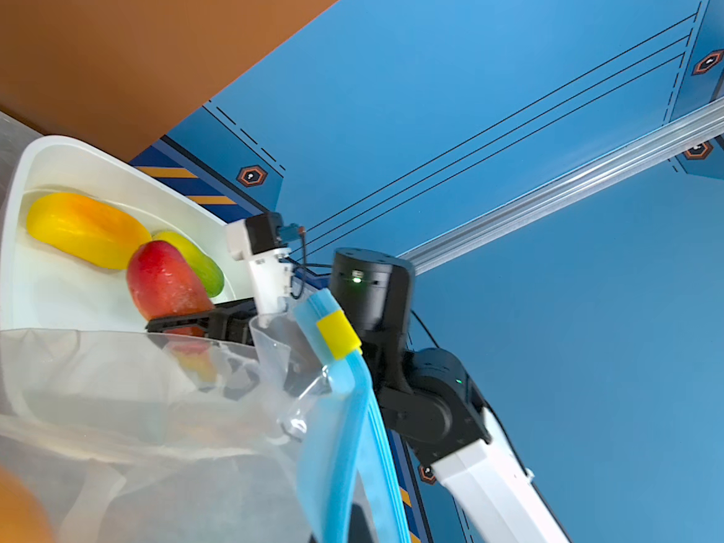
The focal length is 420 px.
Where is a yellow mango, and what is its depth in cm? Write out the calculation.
Location: (77, 224)
Endpoints: (76, 256), (99, 202)
Size in the image = √((99 - 76)² + (256 - 202)²) = 59 px
True size ≈ 5.6 cm
Depth = focal length · true size / size in the image = 420 · 5.6 / 59 = 39.9 cm
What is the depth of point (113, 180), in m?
0.43
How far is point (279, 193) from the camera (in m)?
0.69
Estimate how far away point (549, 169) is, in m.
0.81
